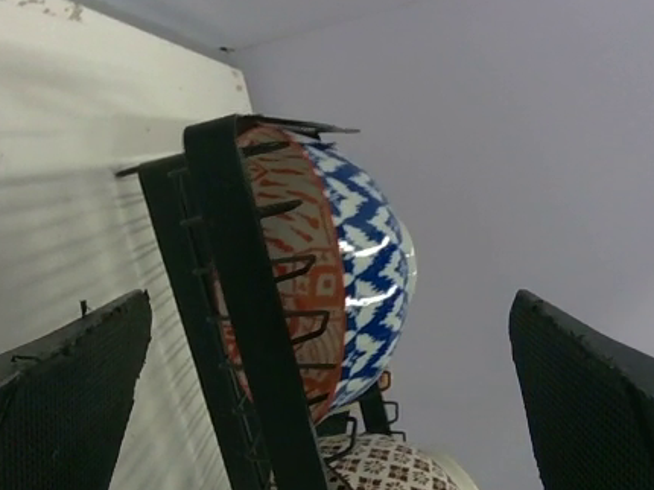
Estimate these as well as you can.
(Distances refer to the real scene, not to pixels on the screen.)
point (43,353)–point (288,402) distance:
4.3in.
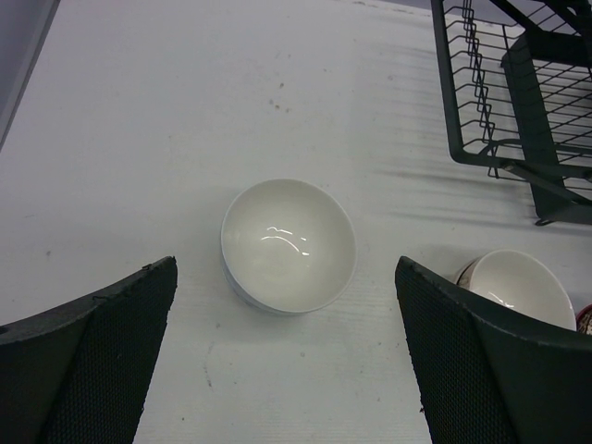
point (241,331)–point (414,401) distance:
7.7in.
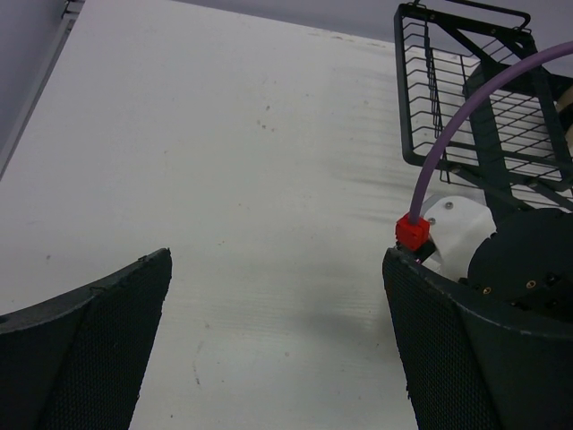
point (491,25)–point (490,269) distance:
19.2in.
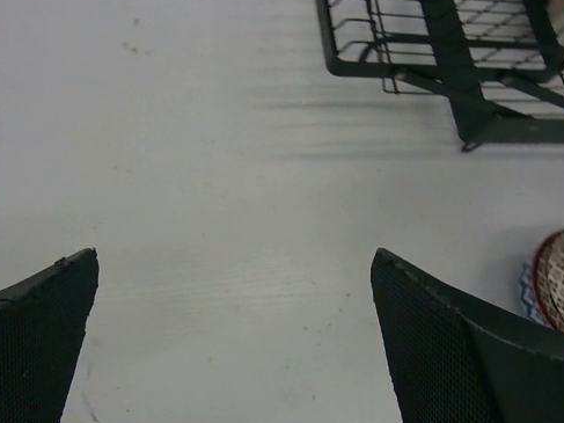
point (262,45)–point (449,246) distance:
11.3in.
